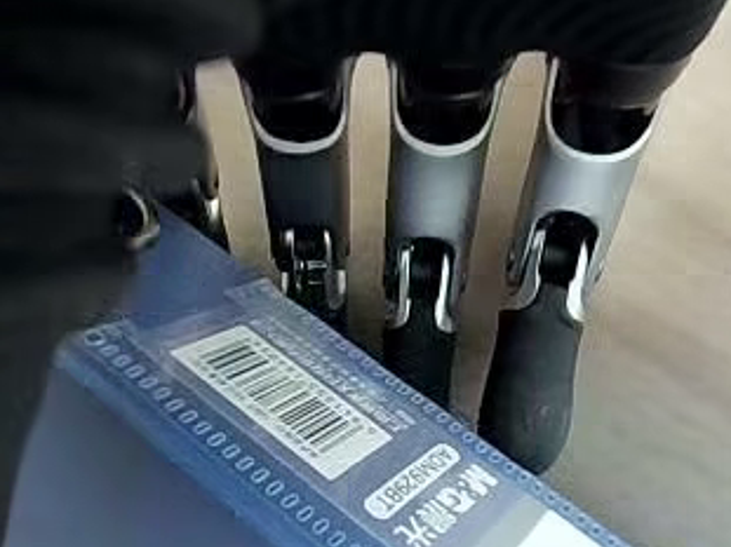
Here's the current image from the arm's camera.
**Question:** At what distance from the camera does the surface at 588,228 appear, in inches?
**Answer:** Approx. 5.4 in.

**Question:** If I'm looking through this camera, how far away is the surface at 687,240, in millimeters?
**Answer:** Approx. 169 mm.

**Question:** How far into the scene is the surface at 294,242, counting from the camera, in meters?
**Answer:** Approx. 0.149 m.

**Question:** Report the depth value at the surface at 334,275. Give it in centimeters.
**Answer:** Approx. 15.9 cm.

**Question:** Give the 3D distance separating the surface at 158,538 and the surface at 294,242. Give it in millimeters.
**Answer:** Approx. 70 mm.

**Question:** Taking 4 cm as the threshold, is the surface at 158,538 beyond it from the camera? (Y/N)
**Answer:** Y.

